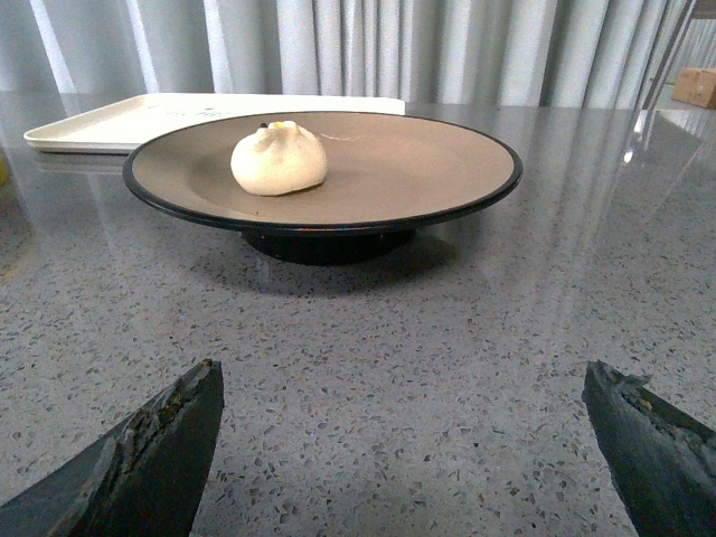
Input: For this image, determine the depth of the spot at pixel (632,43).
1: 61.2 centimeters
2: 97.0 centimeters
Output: 1
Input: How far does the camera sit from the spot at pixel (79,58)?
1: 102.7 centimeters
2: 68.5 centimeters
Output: 2
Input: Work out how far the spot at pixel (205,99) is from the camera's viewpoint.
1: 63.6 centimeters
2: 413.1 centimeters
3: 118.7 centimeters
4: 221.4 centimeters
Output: 1
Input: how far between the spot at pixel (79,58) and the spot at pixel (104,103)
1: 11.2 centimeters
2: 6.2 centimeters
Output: 1
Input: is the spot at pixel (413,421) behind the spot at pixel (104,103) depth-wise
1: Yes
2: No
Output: 2
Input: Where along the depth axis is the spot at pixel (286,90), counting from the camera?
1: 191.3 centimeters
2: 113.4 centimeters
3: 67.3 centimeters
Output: 3
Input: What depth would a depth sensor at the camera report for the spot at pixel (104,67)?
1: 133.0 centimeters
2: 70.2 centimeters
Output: 2
